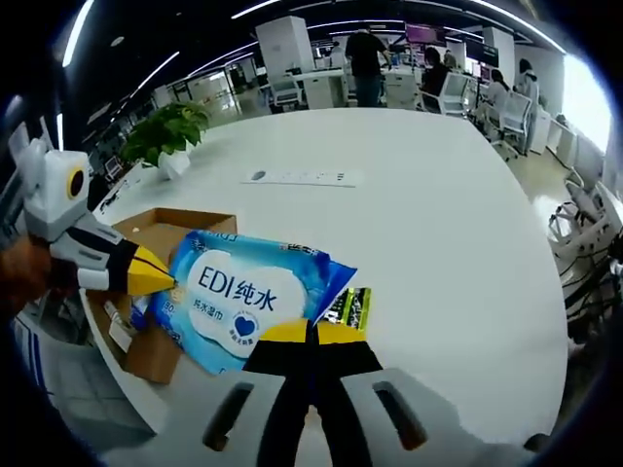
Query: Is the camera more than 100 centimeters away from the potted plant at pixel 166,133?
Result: nope
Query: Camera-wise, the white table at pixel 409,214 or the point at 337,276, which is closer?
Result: point at 337,276
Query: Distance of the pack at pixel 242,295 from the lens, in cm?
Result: 13.7
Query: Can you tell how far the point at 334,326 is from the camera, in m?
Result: 0.099
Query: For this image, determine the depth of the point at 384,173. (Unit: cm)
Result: 41.5
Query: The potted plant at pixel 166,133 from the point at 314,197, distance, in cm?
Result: 58.6
